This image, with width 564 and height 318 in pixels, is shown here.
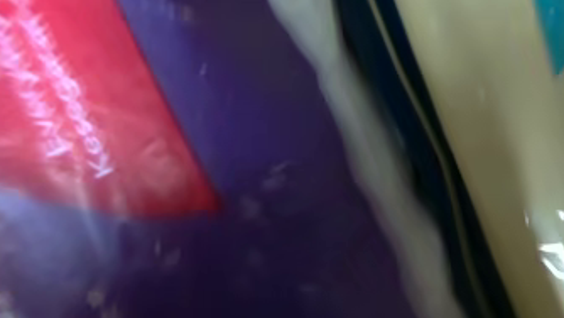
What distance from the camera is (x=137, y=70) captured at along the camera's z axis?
85 millimetres

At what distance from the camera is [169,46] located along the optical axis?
0.085 meters

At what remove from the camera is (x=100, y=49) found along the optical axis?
8.6 centimetres

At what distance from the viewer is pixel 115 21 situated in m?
0.086

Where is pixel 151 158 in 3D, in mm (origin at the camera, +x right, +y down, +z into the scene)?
(-19, 0, 85)

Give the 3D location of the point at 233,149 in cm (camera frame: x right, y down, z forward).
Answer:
(-0.7, -0.1, 8.3)

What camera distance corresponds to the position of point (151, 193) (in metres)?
0.085

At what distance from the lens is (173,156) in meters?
0.084

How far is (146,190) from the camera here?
8.5cm

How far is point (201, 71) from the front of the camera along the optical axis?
84mm

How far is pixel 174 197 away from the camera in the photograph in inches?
3.30
